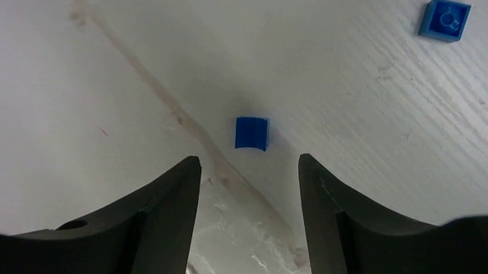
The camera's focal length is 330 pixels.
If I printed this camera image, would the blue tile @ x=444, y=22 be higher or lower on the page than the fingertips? The blue tile @ x=444, y=22 is higher in the camera image.
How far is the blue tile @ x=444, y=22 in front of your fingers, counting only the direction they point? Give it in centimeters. Moving straight along its axis, the tool tip reaches the level of the blue tile @ x=444, y=22 after 4.6 cm.
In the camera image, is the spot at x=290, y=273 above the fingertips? No.
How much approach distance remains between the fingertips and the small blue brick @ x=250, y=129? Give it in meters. Only counting the approach direction, the small blue brick @ x=250, y=129 is forward of the fingertip plane by 0.020 m.
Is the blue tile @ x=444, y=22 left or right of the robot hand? For alignment with the blue tile @ x=444, y=22, the direction of travel is right.
